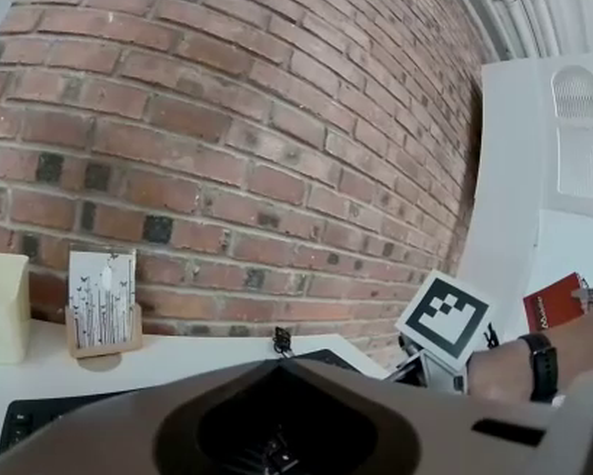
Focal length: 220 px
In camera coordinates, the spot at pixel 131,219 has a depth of twenty-six centimetres.
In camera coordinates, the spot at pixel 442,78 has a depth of sixty-three centimetres.
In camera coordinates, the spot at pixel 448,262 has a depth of eighty-four centimetres.
